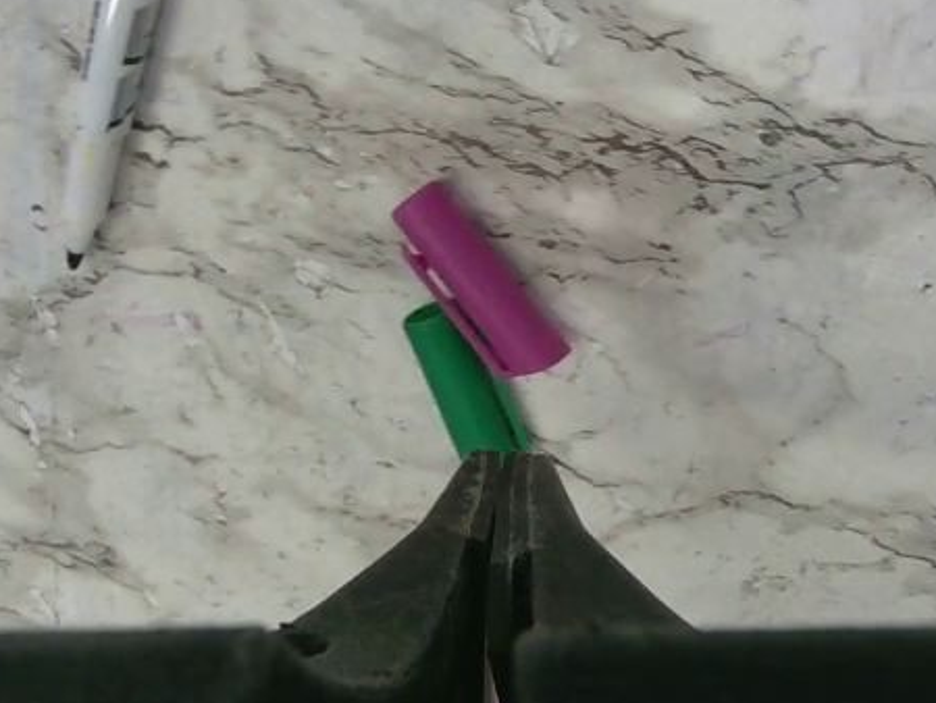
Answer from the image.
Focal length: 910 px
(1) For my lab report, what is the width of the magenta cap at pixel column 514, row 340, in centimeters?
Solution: 1.5 cm.
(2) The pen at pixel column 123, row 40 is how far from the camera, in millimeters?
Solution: 158 mm.
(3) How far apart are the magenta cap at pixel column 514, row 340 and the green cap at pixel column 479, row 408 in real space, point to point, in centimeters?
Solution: 1.9 cm.
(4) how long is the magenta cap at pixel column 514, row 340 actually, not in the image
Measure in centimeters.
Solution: 4.0 cm.
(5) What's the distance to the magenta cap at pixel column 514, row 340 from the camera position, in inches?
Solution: 6.7 in.
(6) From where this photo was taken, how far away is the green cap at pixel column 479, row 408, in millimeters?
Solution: 181 mm.
